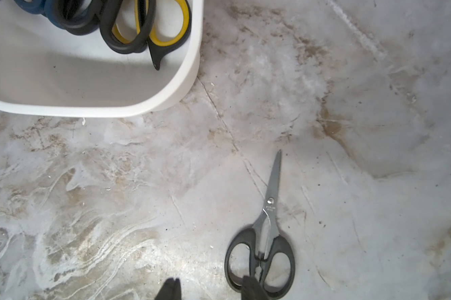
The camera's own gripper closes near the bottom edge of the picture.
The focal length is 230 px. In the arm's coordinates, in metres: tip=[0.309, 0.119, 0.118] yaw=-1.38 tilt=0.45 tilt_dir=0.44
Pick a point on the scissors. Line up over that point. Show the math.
Scissors: pixel (260, 259)
Where the gripper would land: (227, 218)
Error right in the image ≈ 0.029 m
Error up in the image ≈ -0.031 m
Image right, in the arm's axes = (cos(yaw), sin(yaw)) = (cos(-1.38), sin(-1.38)) = (0.190, -0.982)
Image up, in the arm's axes = (-sin(yaw), cos(yaw)) = (0.982, 0.190)
Move = error right × image right + error up × image up = 0.029 × (0.190, -0.982) + (-0.031) × (0.982, 0.190) = (-0.025, -0.034) m
Goal = tip + move = (0.309, 0.119) + (-0.025, -0.034) = (0.284, 0.085) m
Distance to move = √((-0.025)² + (-0.034)²) = 0.042 m
Lined up already (within 0.02 m)? 0.042 ≥ 0.02, so no
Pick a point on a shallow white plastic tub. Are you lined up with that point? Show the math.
Shallow white plastic tub: pixel (62, 86)
Where the gripper would land: (227, 218)
Error right in the image ≈ -0.152 m
Error up in the image ≈ 0.110 m
Image right, in the arm's axes = (cos(yaw), sin(yaw)) = (cos(-1.38), sin(-1.38)) = (0.190, -0.982)
Image up, in the arm's axes = (-sin(yaw), cos(yaw)) = (0.982, 0.190)
Move = error right × image right + error up × image up = -0.152 × (0.190, -0.982) + 0.110 × (0.982, 0.190) = (0.079, 0.170) m
Goal = tip + move = (0.309, 0.119) + (0.079, 0.170) = (0.388, 0.289) m
Distance to move = √(0.079² + 0.170²) = 0.187 m
Lined up (within 0.02 m)? 0.187 ≥ 0.02, so no
